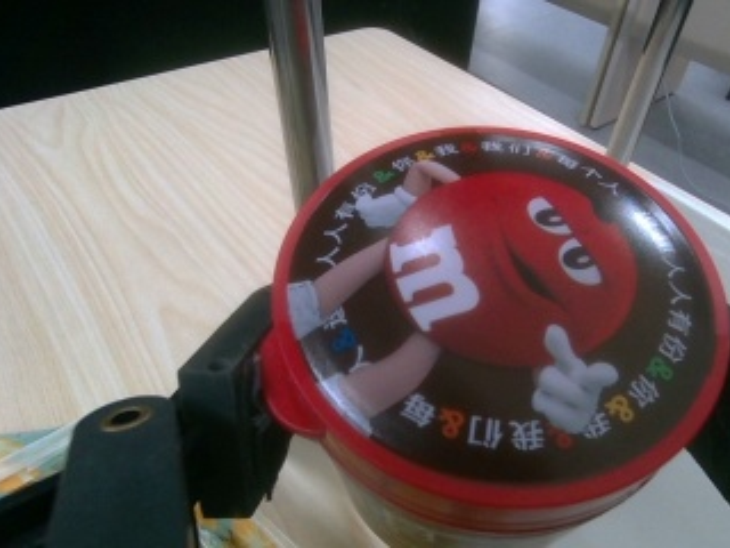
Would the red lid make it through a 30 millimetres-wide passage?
no

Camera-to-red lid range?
That's 68 millimetres.

